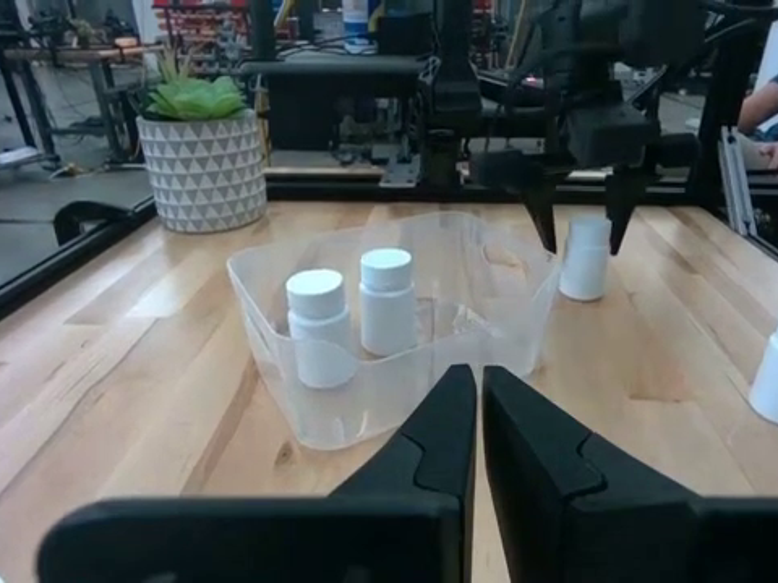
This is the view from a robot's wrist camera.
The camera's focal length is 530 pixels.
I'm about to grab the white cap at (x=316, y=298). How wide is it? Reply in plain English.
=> 0.033 meters wide.
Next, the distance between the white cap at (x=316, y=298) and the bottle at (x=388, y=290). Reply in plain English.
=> Just about 0.063 meters.
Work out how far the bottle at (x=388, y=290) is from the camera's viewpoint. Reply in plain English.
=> The camera is 0.365 meters from the bottle at (x=388, y=290).
